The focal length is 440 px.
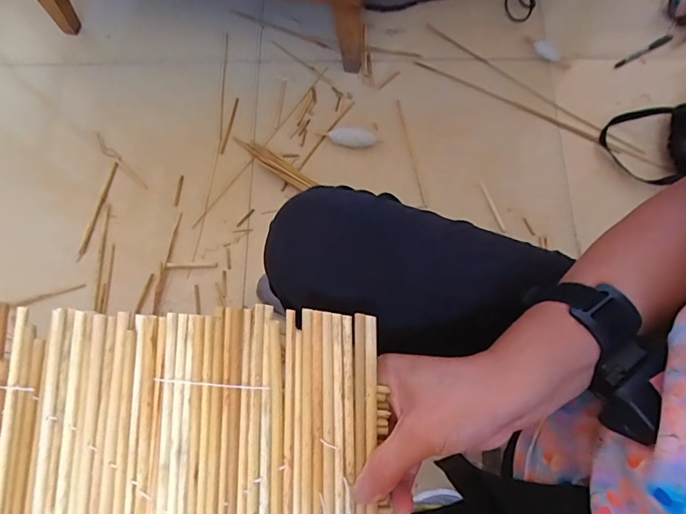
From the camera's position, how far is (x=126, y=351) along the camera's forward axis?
0.858 ft

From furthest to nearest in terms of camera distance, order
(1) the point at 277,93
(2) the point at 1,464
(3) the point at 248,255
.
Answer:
(1) the point at 277,93
(3) the point at 248,255
(2) the point at 1,464

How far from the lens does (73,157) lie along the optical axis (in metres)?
1.821

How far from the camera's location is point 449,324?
12.28 inches

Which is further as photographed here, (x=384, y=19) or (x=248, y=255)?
(x=384, y=19)

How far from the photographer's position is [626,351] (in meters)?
0.280

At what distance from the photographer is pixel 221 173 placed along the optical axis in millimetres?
838

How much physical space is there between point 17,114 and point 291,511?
1925mm

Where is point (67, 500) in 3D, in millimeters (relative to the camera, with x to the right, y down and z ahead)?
(-156, 138, 248)

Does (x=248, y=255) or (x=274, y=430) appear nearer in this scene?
(x=274, y=430)

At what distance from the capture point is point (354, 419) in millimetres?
266

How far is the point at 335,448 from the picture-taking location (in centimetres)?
26.2

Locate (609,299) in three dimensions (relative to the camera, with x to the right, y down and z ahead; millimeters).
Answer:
(168, 27, 276)

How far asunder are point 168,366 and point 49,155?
6.139 ft

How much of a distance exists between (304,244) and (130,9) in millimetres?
909

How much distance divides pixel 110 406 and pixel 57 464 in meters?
0.041

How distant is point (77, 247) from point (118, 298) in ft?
0.415

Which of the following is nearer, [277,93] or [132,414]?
[132,414]

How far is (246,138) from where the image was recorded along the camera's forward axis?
0.856 metres

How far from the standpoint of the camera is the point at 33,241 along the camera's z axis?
784 mm

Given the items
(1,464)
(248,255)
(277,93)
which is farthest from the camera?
(277,93)

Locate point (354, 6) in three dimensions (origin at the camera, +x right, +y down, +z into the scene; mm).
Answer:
(19, -415, 728)

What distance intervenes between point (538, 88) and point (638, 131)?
0.677ft
